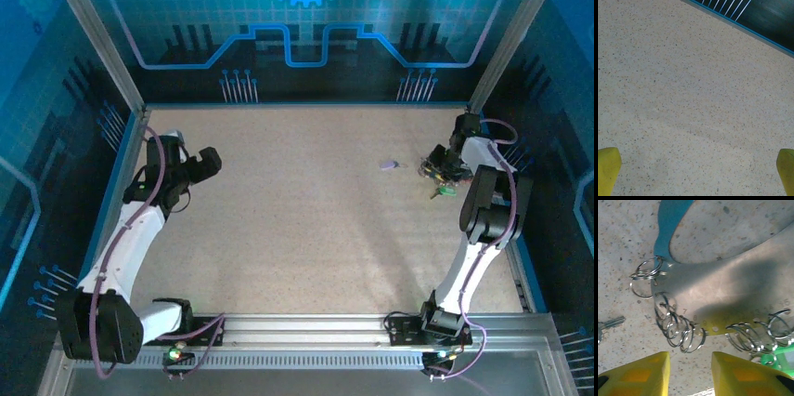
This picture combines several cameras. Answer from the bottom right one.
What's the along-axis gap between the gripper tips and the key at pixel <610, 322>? ~0.059 metres
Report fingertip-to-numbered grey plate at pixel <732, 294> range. ~0.054 metres
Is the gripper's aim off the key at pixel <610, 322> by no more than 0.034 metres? No
